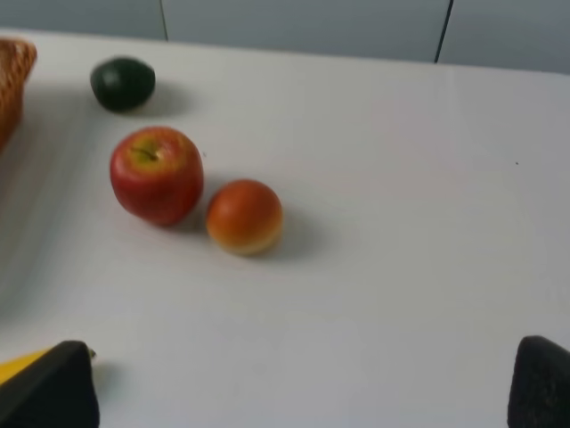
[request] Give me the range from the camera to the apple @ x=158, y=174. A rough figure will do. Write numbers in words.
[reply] forty-four centimetres
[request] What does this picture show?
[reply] It shows a few fruit-like items on a pale table, seen from between the dark fingers of a gripper.
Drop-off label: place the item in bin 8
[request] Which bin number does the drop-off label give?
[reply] The label gives bin 8.
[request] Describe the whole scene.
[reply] A pale tabletop holds a red apple, a round orange-red fruit and a dark green item, with a yellow object partly in view at the lower left. Part of a brown object shows at the left edge, and grey panels run along the back. Dark gripper fingers poke into the lower corners.
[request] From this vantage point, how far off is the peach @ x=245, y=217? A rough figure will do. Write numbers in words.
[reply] forty-three centimetres
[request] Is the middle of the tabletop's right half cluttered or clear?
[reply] Clear
